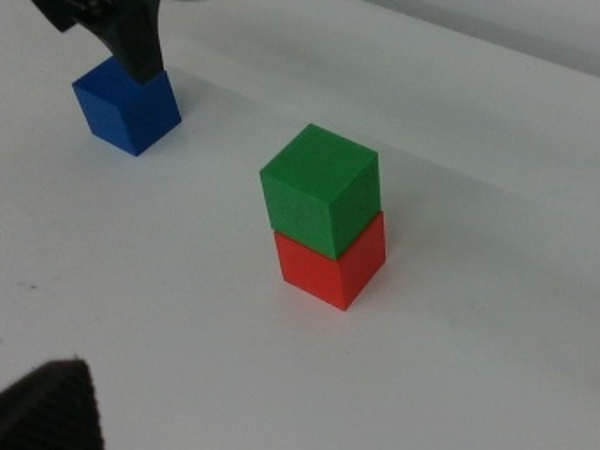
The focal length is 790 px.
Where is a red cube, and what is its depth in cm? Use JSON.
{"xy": [331, 266], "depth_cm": 47.8}
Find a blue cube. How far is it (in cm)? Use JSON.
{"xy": [125, 106], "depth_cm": 58.5}
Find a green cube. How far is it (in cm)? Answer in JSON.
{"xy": [319, 187], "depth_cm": 44.2}
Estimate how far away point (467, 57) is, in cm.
68.7
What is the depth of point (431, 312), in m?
0.508
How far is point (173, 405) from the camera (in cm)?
46.7
